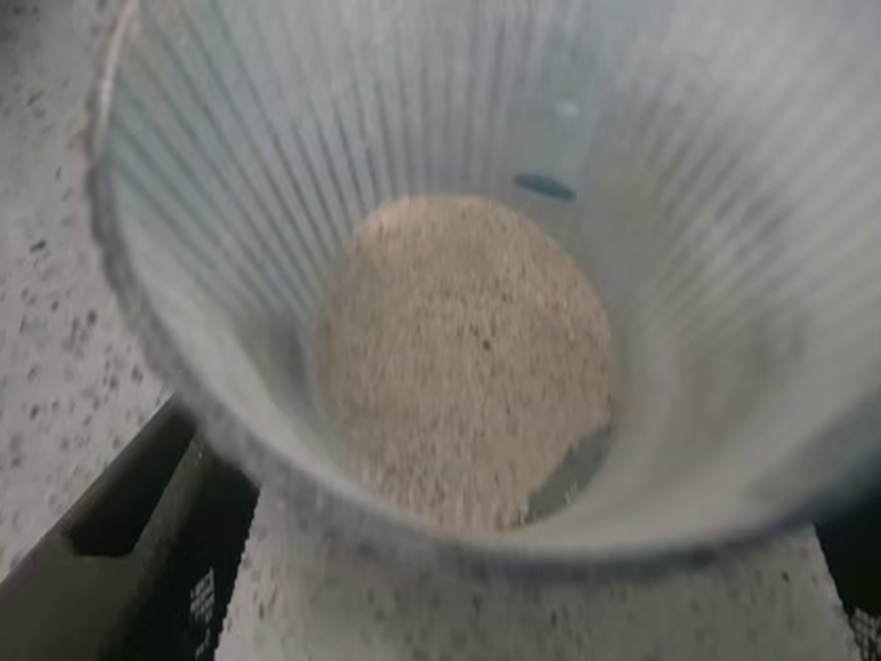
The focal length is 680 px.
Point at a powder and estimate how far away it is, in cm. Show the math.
Pixel: (464, 334)
Endpoints: (356, 469), (555, 241)
Size in the image = √((555 - 356)² + (469 - 241)²) = 303 px
True size ≈ 7.7 cm
Depth = focal length × true size / size in the image = 680 × 7.7 / 303 = 17.3 cm
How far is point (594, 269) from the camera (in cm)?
17.1
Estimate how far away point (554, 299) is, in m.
0.17
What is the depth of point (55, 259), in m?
0.17
